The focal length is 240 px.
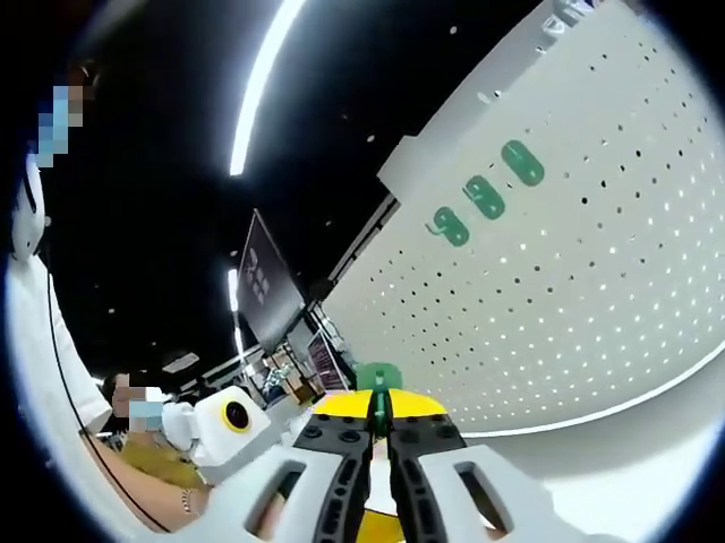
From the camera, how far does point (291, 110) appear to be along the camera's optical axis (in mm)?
1687

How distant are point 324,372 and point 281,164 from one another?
2.185 metres

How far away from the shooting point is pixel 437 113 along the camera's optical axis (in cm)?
233.0

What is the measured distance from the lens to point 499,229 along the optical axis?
20.7 centimetres

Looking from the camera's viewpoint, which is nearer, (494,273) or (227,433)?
(227,433)

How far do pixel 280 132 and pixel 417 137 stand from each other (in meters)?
1.672

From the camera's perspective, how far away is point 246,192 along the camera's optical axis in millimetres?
2215

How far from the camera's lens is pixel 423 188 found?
24.6cm

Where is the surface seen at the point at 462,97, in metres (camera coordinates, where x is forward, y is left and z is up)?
(2.048, -0.990, 2.077)

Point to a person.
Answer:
(147, 453)

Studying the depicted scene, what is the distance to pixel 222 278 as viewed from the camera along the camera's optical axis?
9.692 ft

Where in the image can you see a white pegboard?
[589,283]

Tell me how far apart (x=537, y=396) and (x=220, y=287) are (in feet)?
12.569

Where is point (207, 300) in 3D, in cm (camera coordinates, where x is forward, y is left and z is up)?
(308.8, 265.4, -35.0)

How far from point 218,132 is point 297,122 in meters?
0.769

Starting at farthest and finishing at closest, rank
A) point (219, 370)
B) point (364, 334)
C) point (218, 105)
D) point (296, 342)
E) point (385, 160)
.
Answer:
point (219, 370), point (296, 342), point (385, 160), point (218, 105), point (364, 334)

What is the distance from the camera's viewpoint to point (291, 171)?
234.4cm

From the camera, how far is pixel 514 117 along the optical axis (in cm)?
15.0

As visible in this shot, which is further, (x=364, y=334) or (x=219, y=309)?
(x=219, y=309)

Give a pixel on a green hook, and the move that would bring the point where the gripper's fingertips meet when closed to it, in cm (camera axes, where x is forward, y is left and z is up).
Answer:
(378, 380), offset (-0.6, 1.0, 0.0)
